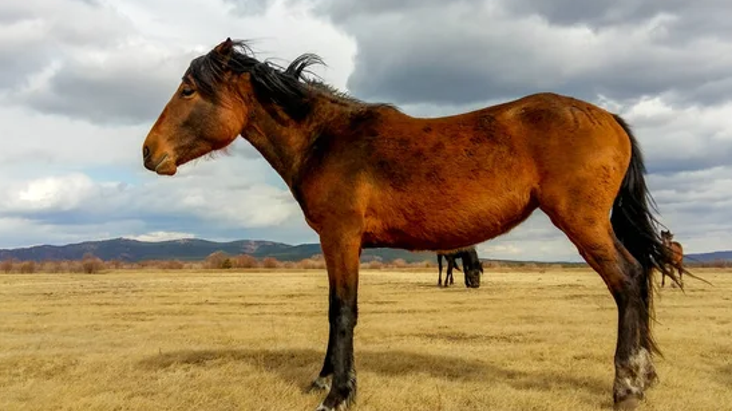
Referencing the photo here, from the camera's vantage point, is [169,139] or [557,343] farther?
[557,343]

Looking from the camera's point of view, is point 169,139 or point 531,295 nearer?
point 169,139

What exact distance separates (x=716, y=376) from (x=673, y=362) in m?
0.95

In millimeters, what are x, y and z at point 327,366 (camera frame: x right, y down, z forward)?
(-447, 1845, 6963)

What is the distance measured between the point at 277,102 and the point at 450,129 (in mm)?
2081

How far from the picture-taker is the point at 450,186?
20.4 ft

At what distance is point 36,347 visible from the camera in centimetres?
1025

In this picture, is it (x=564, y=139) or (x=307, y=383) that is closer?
(x=564, y=139)

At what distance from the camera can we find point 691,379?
290 inches

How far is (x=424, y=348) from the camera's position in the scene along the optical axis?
988cm

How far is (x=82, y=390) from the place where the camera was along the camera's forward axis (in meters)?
6.81

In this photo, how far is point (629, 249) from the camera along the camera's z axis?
22.9 feet

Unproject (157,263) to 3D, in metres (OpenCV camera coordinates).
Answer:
(-26.23, 7.22, 75.64)

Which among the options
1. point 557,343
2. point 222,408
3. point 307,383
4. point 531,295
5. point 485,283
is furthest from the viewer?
point 485,283

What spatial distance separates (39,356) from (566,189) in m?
7.70

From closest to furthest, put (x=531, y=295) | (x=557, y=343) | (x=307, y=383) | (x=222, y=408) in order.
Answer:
(x=222, y=408) < (x=307, y=383) < (x=557, y=343) < (x=531, y=295)

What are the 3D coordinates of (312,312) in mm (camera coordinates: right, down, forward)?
(-1454, 2904, 16427)

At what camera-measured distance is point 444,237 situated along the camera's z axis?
6436mm

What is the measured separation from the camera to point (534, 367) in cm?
826

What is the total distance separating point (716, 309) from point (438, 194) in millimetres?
13403

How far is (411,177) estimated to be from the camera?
248 inches

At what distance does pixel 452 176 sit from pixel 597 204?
1446 mm

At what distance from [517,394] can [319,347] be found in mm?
4293
